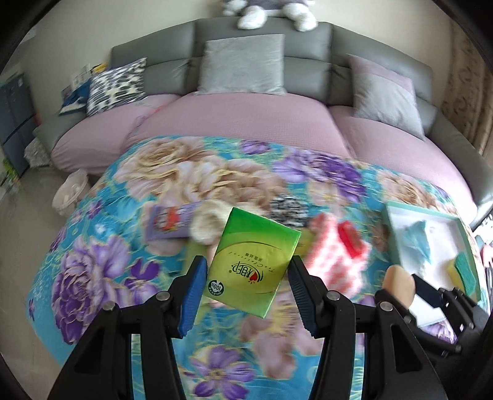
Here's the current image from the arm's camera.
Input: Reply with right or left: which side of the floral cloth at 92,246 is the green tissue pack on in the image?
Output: right
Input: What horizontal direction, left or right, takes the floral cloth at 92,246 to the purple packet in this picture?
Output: right
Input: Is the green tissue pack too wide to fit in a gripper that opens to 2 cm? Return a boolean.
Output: True
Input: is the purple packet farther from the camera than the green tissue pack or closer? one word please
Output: farther
